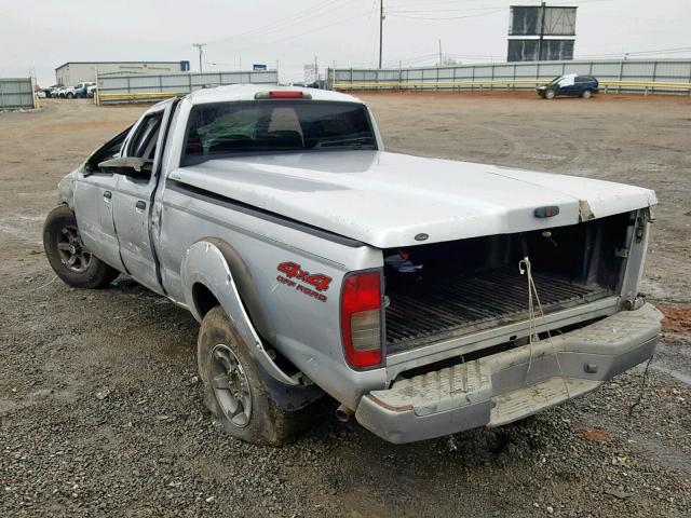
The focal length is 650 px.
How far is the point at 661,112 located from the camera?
2694cm

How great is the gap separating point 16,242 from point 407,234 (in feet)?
25.4

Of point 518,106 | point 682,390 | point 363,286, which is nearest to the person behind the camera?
point 363,286

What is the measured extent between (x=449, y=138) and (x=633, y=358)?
1810 cm

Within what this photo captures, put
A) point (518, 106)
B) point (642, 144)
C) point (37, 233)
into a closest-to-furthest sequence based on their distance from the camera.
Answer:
point (37, 233) < point (642, 144) < point (518, 106)

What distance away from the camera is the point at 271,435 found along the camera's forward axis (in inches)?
138

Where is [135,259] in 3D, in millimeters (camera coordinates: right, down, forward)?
(-1592, 4, 4934)

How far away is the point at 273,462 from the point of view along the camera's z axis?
354 cm

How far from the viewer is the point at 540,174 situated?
400 centimetres

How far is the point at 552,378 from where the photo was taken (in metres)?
3.28

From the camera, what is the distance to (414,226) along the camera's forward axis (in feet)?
8.88

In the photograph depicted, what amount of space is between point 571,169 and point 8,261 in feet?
37.7

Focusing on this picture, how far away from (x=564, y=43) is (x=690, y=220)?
6372cm

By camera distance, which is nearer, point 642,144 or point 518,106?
point 642,144

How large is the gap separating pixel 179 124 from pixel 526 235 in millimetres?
2514

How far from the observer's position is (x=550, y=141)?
19.0 metres

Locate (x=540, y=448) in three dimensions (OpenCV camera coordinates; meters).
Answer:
(1.10, 1.07, 3.67)

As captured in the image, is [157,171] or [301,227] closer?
[301,227]

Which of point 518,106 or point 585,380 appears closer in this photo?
point 585,380

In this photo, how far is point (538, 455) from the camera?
3.59 meters

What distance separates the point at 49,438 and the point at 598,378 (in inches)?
121

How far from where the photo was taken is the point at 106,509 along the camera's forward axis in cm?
315

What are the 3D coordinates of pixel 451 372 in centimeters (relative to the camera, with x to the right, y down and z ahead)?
(49, 52, 297)
